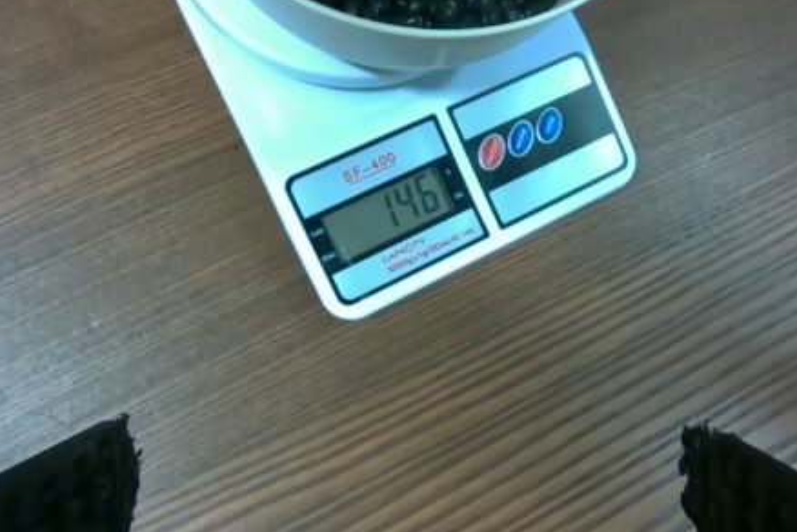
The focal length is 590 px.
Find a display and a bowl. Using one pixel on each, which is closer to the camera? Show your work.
Display: at (408, 203), depth: about 24.1 cm
Bowl: at (363, 40), depth: about 17.4 cm
Compare the depths: 17.4 < 24.1
Answer: bowl
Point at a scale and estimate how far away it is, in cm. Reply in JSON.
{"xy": [424, 164], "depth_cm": 24.2}
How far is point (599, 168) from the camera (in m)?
0.259
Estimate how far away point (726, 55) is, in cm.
29.7
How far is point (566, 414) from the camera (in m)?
0.263
